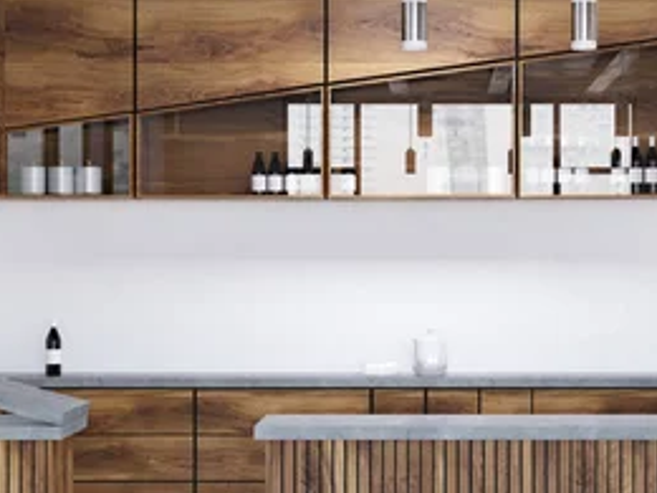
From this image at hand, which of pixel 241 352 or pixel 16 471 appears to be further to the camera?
pixel 241 352

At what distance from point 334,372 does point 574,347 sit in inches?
48.7

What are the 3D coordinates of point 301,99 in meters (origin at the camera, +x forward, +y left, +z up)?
(6.56, 0.13, 0.72)

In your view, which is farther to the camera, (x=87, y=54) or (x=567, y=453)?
(x=87, y=54)

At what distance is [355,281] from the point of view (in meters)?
6.82

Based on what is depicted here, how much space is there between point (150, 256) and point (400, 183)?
1382 millimetres

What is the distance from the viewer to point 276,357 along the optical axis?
6.84m

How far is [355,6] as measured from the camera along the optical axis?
254 inches

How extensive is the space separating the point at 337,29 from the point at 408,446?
271 cm

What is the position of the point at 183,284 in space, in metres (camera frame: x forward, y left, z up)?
(6.89, 0.74, -0.20)

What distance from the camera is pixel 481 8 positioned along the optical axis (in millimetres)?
6371

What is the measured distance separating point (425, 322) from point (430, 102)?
3.71 feet

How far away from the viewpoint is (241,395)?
636 centimetres

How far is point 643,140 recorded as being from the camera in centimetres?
644

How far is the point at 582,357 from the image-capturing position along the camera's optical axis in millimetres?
6679

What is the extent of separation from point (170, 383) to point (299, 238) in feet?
3.34

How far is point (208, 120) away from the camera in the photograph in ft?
21.7

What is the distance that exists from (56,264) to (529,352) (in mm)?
2468

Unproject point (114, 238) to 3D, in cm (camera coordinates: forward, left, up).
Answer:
(692, 109, 4)

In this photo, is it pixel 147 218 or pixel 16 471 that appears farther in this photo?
pixel 147 218

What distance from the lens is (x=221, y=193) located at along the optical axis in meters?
6.64
